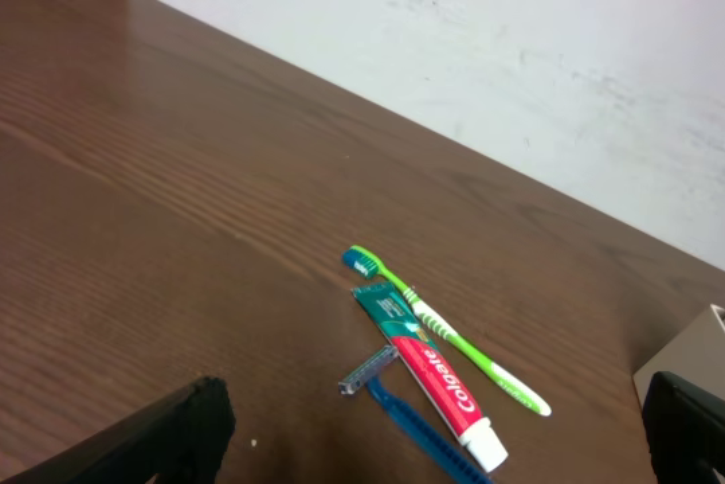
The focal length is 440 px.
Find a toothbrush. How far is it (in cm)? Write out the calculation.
Position in the image: (360, 257)
Endpoints: (348, 250), (551, 412)
Span in the image = sqrt((551 - 348)^2 + (412 - 250)^2) = 260 px
True span: about 18.4 cm
Distance from the camera = focal length * true span / span in the image = 440 * 18.4 / 260 = 31.1 cm
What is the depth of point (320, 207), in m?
0.377
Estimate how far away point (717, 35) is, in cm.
46.5
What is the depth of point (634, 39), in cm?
48.5
